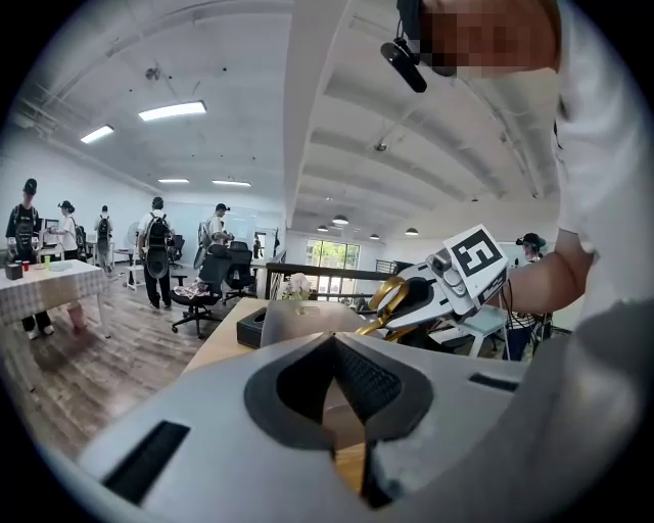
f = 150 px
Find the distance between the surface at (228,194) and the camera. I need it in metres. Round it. 4.59 m.
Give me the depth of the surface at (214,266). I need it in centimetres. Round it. 190 cm.
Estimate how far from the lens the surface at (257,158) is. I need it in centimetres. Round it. 380 cm.
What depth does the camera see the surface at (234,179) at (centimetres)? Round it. 469 cm.
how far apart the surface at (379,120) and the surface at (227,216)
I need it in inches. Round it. 204 in.
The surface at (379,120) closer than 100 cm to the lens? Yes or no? No.
